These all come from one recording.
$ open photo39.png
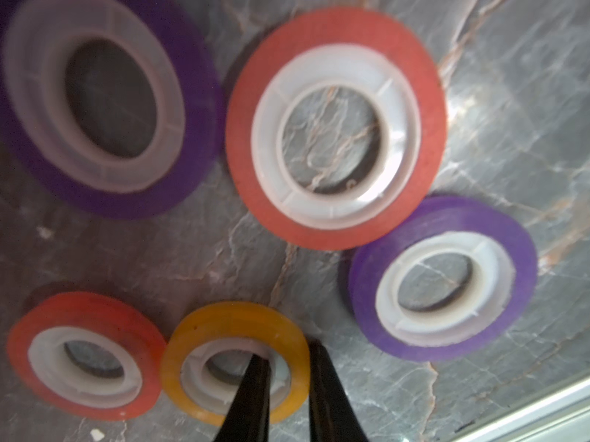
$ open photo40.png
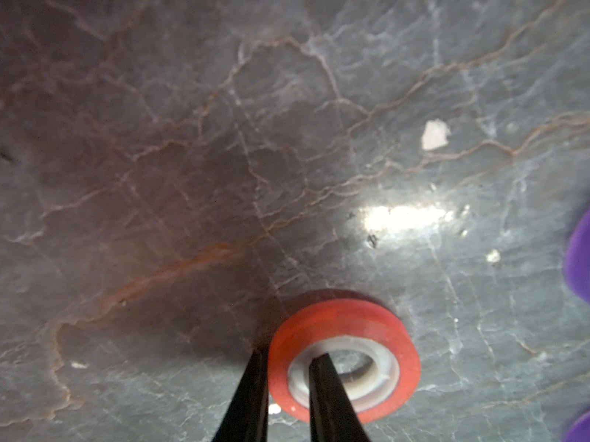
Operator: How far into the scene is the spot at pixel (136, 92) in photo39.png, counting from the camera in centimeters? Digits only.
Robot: 6.1
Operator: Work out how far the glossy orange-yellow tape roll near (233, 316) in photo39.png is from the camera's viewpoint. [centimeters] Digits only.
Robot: 8.0
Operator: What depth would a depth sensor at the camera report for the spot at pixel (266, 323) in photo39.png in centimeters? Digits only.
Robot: 8.0
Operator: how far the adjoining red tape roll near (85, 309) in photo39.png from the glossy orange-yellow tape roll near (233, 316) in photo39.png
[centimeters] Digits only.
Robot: 5.0
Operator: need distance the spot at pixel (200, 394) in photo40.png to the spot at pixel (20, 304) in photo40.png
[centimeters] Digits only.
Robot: 7.2
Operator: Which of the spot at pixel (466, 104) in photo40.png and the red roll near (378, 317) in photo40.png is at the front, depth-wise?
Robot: spot at pixel (466, 104) in photo40.png
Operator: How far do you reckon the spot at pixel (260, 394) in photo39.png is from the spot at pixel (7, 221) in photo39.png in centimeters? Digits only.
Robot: 9.2
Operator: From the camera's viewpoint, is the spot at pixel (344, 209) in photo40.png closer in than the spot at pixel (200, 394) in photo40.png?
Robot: Yes
